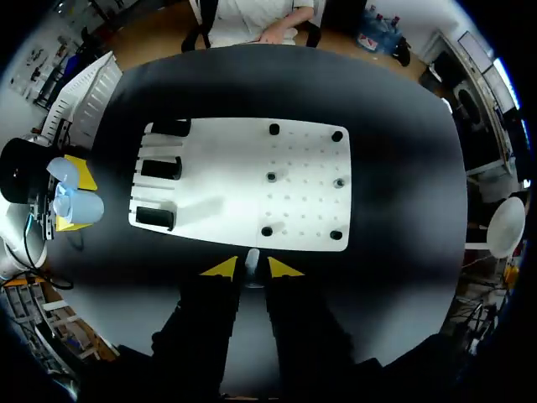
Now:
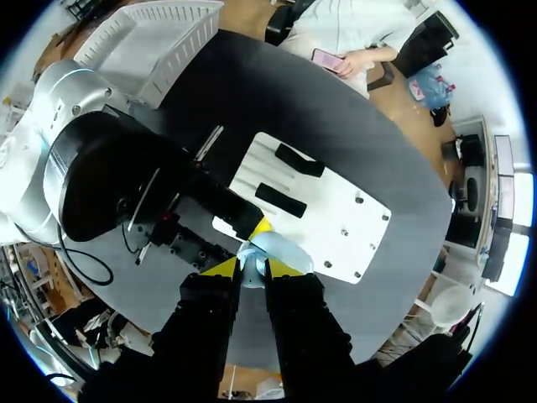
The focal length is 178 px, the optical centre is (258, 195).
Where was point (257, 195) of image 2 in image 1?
[141, 173]
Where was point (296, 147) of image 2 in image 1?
[181, 118]
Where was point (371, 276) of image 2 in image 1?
[363, 230]
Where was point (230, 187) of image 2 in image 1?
[133, 180]
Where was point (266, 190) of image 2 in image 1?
[147, 164]
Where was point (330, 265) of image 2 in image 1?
[270, 232]
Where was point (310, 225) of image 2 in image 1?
[215, 184]
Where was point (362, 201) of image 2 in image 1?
[277, 129]
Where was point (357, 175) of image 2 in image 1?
[261, 108]
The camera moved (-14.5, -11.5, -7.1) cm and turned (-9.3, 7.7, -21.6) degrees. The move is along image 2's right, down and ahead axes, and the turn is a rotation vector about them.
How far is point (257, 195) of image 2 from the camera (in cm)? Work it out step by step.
Match in image 1: (141, 173)
Lens distortion: too large to triangulate
Estimated depth ≈ 23.3 cm
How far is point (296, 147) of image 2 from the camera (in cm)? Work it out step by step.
Match in image 1: (181, 118)
Lens distortion: too large to triangulate
Estimated depth ≈ 26.5 cm
